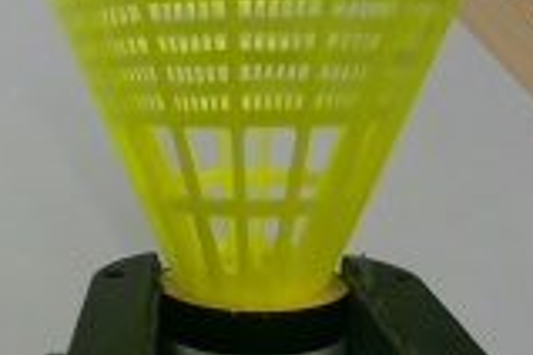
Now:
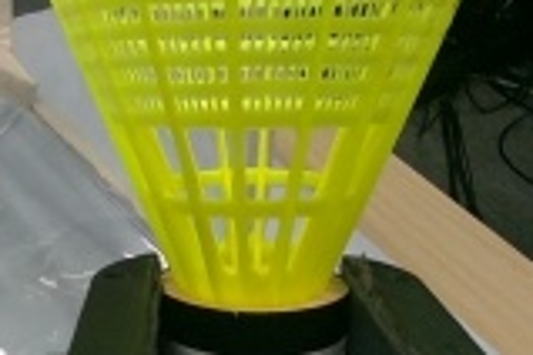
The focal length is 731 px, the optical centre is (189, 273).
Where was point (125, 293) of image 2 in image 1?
on the gripper
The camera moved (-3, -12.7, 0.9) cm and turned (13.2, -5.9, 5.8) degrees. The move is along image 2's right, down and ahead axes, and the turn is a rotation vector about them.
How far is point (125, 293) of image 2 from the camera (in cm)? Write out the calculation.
Same point in image 1: it moves with the camera, so can't triangulate
Depth by eye ~ 9.2 cm
